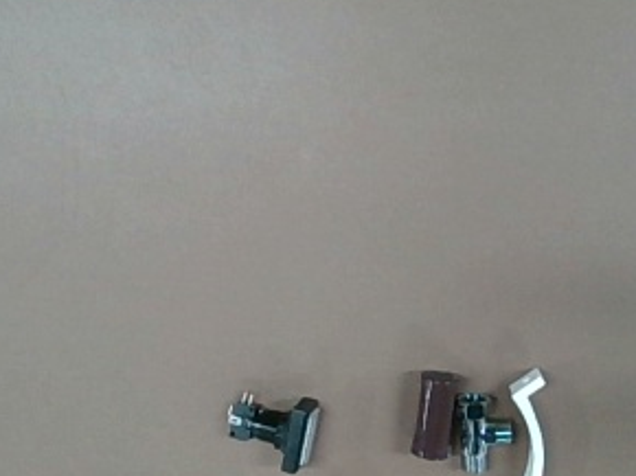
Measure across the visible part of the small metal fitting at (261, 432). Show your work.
Physical size ≈ 6.5 cm
Endpoints: (228, 430), (313, 436)
Size in pixels = sqrt((313 - 228)^2 + (436 - 430)^2) = 85 px
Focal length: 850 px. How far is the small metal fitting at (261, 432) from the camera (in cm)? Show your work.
Depth = focal length * physical size / size in pixels = 850 * 6.5 / 85 = 65.0 cm
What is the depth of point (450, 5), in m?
0.595
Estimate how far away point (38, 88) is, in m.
0.615
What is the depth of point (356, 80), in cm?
60.5
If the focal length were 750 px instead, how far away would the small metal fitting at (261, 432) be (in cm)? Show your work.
Depth = focal length * physical size / size in pixels = 750 * 6.5 / 85 = 57.4 cm
